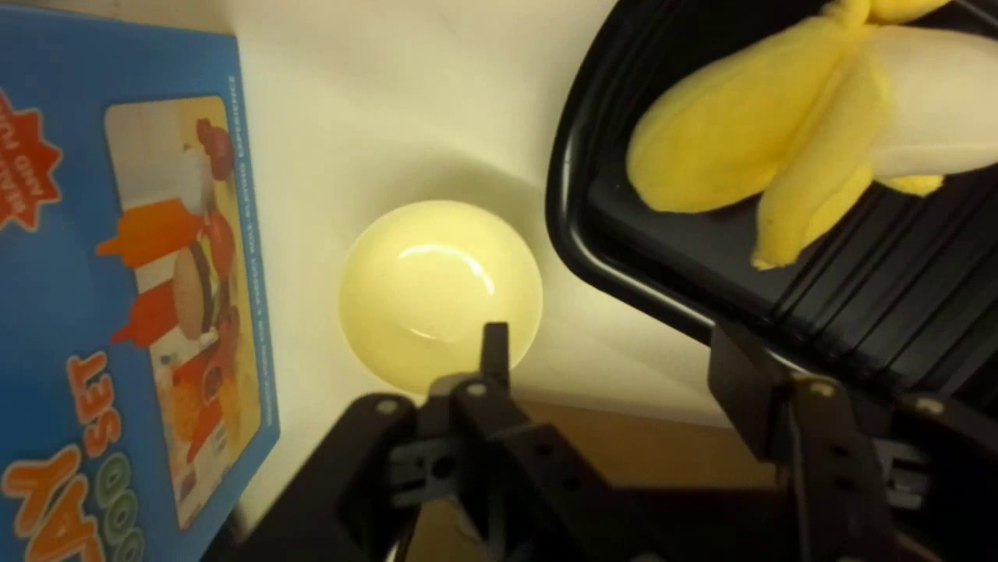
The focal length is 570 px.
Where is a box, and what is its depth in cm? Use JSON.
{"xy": [140, 404], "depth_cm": 20.1}
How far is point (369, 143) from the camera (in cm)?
25.2
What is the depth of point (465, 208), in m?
0.242
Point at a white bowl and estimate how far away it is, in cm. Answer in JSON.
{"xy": [441, 275], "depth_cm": 26.3}
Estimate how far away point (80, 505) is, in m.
0.176
